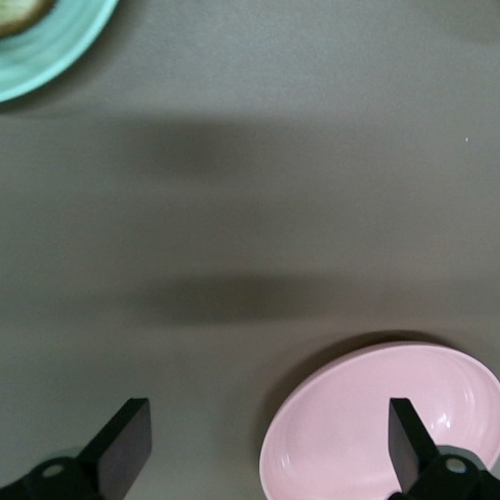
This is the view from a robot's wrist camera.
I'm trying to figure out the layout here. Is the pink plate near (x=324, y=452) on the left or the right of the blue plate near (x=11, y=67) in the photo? right
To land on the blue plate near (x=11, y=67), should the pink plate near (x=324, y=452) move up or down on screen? up
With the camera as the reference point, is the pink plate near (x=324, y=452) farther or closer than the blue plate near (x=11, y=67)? farther
